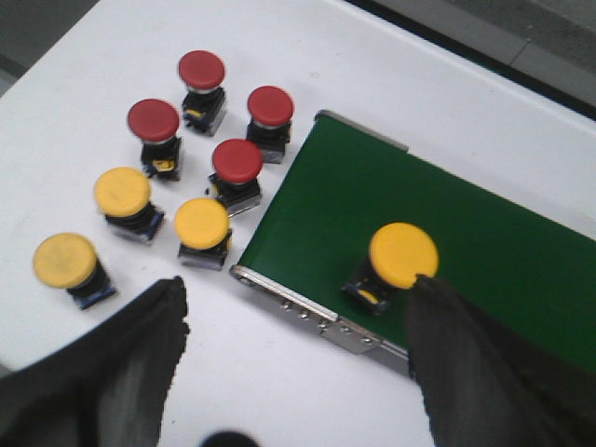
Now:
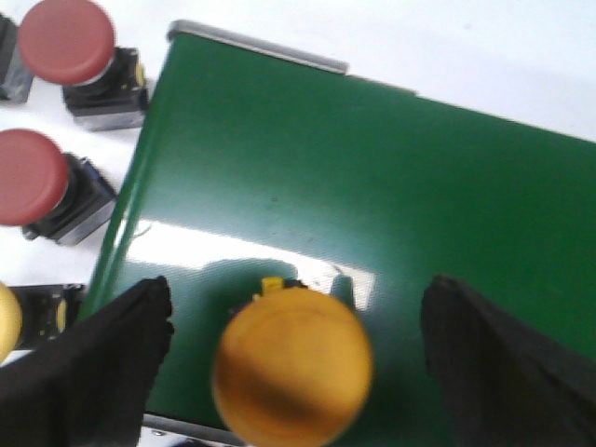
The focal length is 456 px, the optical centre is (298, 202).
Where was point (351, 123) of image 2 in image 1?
[405, 175]
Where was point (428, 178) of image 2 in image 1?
[443, 211]
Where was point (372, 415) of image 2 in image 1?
[396, 324]
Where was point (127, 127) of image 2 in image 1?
[269, 161]
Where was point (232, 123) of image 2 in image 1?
[344, 161]
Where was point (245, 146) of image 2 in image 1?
[349, 174]
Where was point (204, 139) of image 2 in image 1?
[328, 166]
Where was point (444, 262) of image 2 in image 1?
[446, 256]
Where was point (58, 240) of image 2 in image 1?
[225, 209]
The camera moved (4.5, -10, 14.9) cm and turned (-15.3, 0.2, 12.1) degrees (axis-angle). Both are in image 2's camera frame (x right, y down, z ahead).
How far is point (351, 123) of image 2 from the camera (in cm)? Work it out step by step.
In image 1: (405, 175)
Lens distortion: small
Without the rotation = (405, 175) rotated by (15.3, -0.2, -12.1) degrees = (388, 25)
Shift in y = 25 - 123 = -98 px
Pixels from centre = 25 - 202 = -177 px
Depth = (focal length * move down - pixels from centre * move ahead) / shift = (456 * (-10) - (-177) * 14.9) / (-98) = (-4560 - (-2637.3)) / (-98) = -1922.7 / (-98) = 19.6 cm
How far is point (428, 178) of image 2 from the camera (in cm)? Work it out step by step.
In image 1: (443, 211)
Lens distortion: small
Without the rotation = (443, 211) rotated by (15.3, -0.2, -12.1) degrees = (432, 56)
Shift in y = 56 - 178 = -122 px
Pixels from centre = 56 - 202 = -146 px
Depth = (focal length * move down - pixels from centre * move ahead) / shift = (456 * (-10) - (-146) * 14.9) / (-122) = (-4560 - (-2175.4)) / (-122) = -2384.6 / (-122) = 19.5 cm
